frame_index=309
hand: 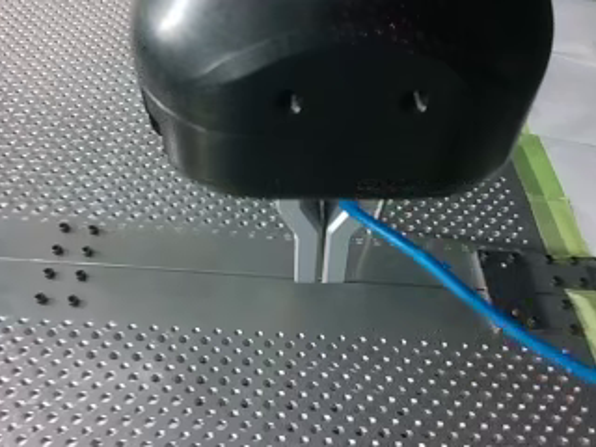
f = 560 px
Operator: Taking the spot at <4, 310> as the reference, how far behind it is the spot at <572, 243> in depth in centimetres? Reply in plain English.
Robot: My estimate is 14.4 cm.
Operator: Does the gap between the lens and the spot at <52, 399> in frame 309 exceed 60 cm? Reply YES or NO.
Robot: NO
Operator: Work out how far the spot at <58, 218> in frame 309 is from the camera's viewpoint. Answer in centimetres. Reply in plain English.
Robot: 60.1 cm, roughly.
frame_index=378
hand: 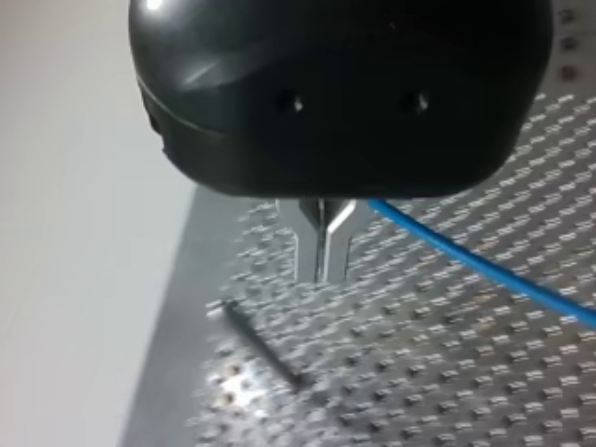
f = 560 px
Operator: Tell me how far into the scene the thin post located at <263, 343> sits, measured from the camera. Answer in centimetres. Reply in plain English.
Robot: Around 40.1 cm.
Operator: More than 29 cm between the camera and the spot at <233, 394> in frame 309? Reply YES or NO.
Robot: YES
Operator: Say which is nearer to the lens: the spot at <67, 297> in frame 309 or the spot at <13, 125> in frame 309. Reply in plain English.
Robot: The spot at <67, 297> in frame 309.
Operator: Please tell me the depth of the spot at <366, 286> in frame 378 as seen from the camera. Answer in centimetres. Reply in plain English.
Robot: Its depth is about 40.7 cm.
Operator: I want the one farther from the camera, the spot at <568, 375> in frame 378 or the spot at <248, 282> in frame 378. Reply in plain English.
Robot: I think the spot at <248, 282> in frame 378.
